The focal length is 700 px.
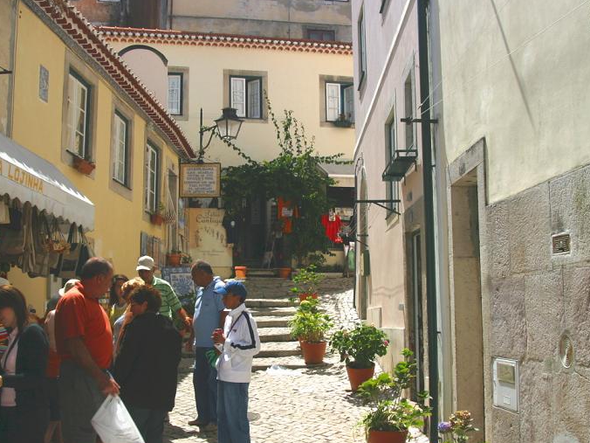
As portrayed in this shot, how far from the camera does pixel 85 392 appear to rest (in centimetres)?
480

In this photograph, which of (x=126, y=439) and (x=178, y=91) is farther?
(x=178, y=91)

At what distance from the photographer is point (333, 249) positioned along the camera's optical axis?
21.8 metres

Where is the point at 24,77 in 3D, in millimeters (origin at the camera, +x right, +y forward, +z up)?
(-3366, 8637, 1793)

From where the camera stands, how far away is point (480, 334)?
20.3 ft

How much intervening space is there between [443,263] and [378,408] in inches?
58.4

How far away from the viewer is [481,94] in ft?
18.3

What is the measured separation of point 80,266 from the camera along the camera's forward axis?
9.46 m

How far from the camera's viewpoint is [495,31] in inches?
205

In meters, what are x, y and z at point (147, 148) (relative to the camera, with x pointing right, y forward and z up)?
(-3.12, 14.73, 1.53)

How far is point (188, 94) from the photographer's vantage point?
2204 cm

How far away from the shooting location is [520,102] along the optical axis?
4.73 m

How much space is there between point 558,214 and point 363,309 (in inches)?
386

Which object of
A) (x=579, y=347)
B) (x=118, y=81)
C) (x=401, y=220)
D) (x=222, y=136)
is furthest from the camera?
(x=222, y=136)

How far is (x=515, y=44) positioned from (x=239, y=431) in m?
3.72

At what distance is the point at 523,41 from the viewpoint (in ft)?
15.3

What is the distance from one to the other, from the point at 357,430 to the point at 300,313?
4.93 m

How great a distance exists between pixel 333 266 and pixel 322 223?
1.69m

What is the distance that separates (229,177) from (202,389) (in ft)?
46.6

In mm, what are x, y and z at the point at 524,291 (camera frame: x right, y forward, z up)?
(1515, 4623, -463)

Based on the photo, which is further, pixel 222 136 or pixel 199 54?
pixel 199 54

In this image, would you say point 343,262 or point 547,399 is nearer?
point 547,399

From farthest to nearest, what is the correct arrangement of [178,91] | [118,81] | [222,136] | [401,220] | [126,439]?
[178,91] → [222,136] → [118,81] → [401,220] → [126,439]
